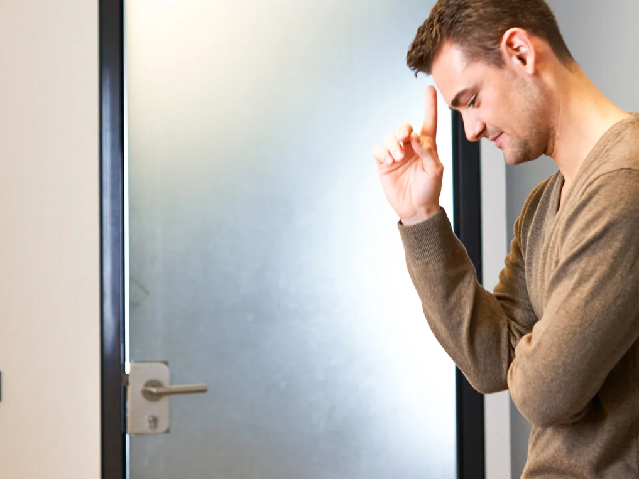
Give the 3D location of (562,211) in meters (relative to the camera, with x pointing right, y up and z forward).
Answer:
(0.33, 0.04, 1.11)

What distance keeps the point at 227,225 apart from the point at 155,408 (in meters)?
0.49

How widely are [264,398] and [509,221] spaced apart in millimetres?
776

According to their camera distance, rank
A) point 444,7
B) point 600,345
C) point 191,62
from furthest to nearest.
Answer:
point 191,62 → point 444,7 → point 600,345

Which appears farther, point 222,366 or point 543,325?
point 222,366

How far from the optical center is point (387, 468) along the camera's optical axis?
212cm

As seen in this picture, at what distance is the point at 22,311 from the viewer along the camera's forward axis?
1952mm

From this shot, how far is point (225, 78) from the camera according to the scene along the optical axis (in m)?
2.05

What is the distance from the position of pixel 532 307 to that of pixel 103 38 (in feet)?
4.07

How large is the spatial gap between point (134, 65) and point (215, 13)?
25 centimetres

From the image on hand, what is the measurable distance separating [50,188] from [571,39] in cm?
125

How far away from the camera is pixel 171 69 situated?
203cm

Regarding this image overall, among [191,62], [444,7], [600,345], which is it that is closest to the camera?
[600,345]

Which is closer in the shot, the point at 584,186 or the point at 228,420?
the point at 584,186

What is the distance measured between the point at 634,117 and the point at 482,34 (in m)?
0.24

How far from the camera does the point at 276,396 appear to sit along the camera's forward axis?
2070mm

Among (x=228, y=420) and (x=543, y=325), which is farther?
(x=228, y=420)

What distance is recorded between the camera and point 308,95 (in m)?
2.09

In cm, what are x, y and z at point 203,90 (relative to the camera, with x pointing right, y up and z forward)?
(-29, 38, 204)

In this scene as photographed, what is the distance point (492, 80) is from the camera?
1.17 m

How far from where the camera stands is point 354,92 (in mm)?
2110

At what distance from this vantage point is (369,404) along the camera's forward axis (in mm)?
2110

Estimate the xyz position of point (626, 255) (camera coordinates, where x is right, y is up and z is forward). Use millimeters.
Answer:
(354, -19, 955)
